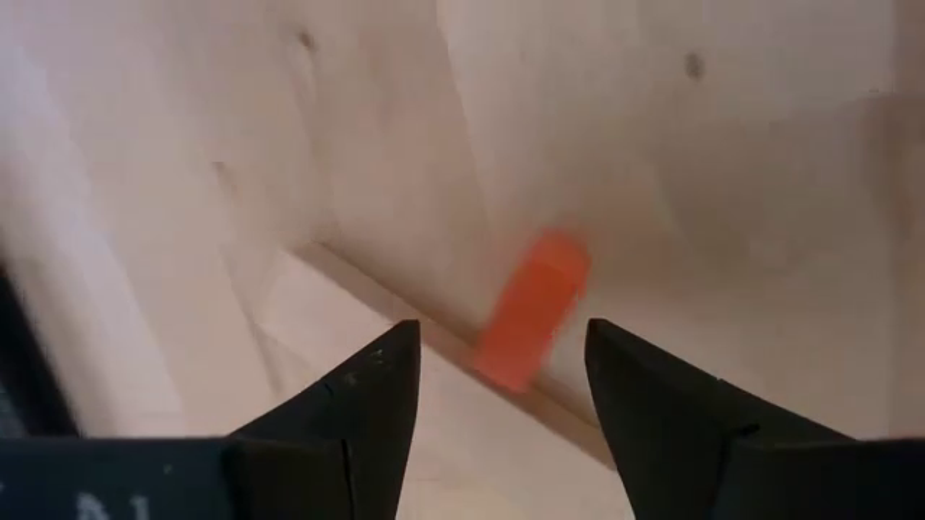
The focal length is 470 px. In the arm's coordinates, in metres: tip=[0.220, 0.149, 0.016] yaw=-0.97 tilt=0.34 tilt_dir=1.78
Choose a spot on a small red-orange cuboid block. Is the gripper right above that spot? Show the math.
Small red-orange cuboid block: at (534, 309)
Going straight down, the gripper lands at: (525, 320)
Error right in the picture ≈ 0.002 m
Error up in the picture ≈ 0.003 m
Picture right, in the arm's axes = (cos(yaw), sin(yaw)) = (cos(-0.97), sin(-0.97)) = (0.565, -0.825)
Picture up, in the arm's axes = (-sin(yaw), cos(yaw)) = (0.825, 0.565)
Move = error right × picture right + error up × picture up = 0.002 × (0.565, -0.825) + 0.003 × (0.825, 0.565) = (0.004, 0.000) m
Goal = tip + move = (0.220, 0.149) + (0.004, 0.000) = (0.224, 0.149) m
Length of the move = √(0.004² + 0.000²) = 0.004 m
Lined up (within 0.02 m)? 0.004 < 0.02, so yes
